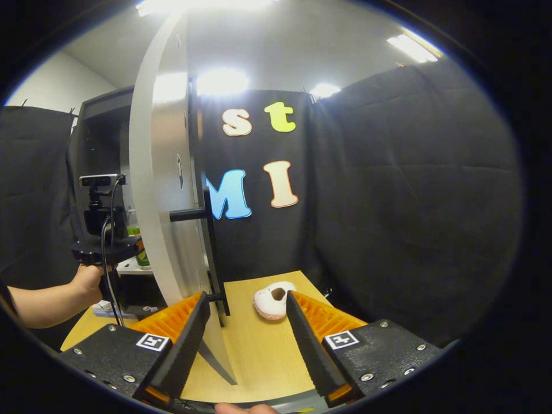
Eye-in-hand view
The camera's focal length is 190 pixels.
From where the picture was taken, the spot at pixel (245, 313) is about 57.7 centimetres away.
The camera's distance to the spot at pixel (383, 287) comes out to 73.1 centimetres.
The spot at pixel (302, 103) sits 133.5 centimetres from the camera.
Measured point to point, the spot at pixel (245, 313) and the spot at pixel (293, 238) are 60.5 centimetres apart.
Looking through the camera, the spot at pixel (318, 195) is about 117.5 centimetres away.
